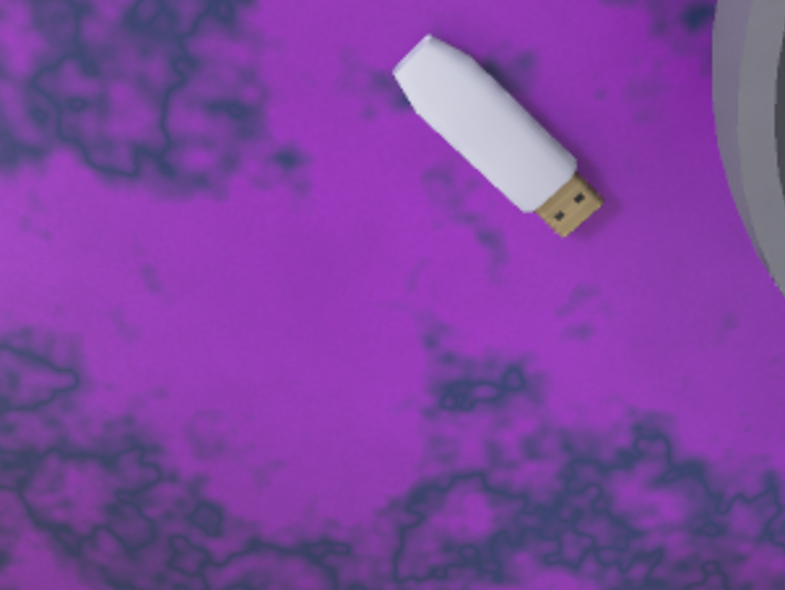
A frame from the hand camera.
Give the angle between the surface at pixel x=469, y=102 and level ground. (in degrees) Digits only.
1
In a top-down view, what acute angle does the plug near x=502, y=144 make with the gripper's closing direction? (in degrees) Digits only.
44
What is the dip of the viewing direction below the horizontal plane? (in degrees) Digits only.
62
